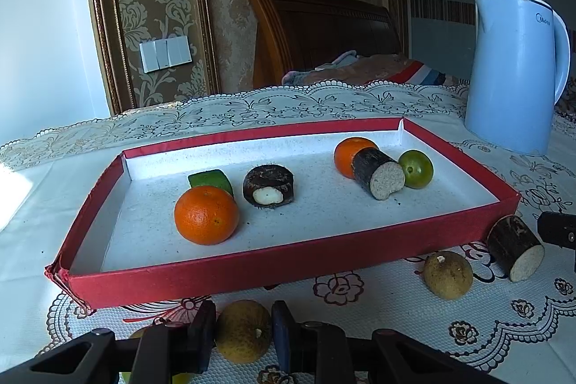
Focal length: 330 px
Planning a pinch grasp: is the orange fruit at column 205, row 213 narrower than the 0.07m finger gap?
yes
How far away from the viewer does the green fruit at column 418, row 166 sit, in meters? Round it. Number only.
0.26
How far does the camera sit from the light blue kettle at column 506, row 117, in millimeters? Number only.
338
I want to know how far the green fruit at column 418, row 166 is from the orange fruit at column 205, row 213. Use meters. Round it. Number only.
0.19
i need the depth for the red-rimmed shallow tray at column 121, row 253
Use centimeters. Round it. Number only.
24
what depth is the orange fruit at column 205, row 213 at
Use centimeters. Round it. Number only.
22
